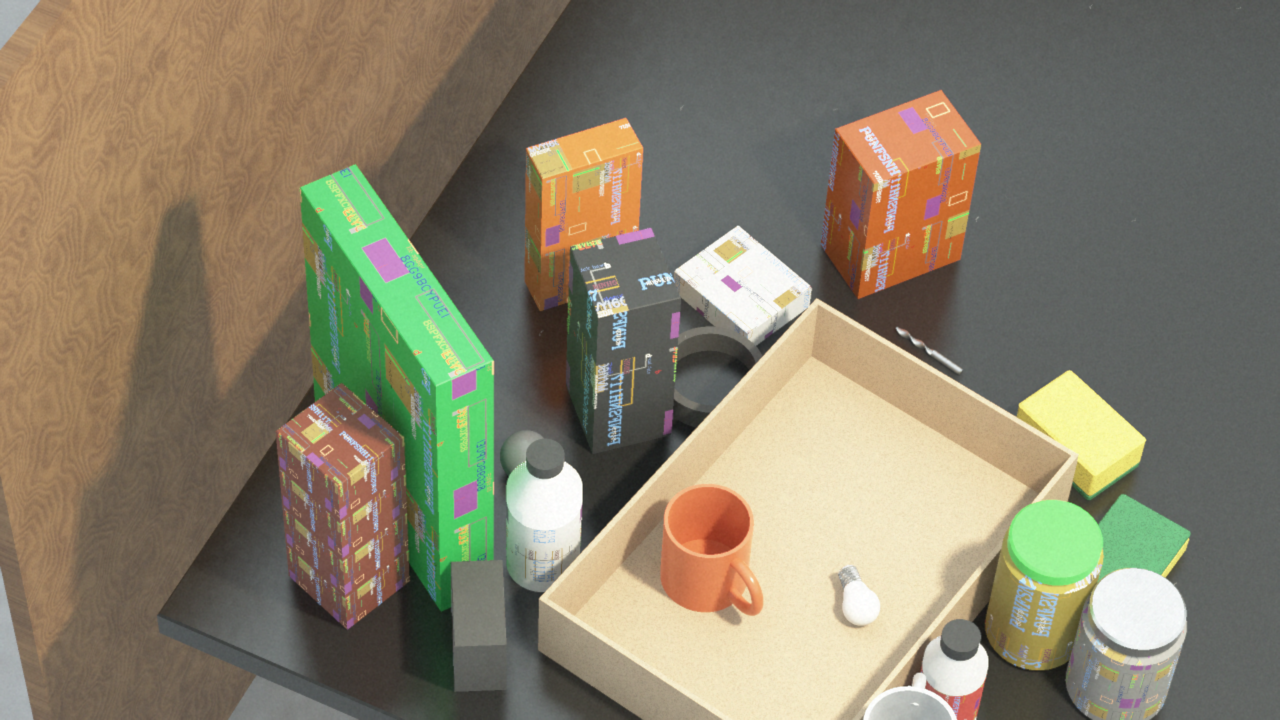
Q1. Guess how far the jar near (1127,646) is from the lens. Report lengths in feet. Digits only.
A1. 8.2

Q2. How far is the mug near (709,551) located from the box near (742,287) in feet? Digits only.
A2. 0.9

Q3. The box near (742,287) — depth in feet? Digits only.
A3. 9.3

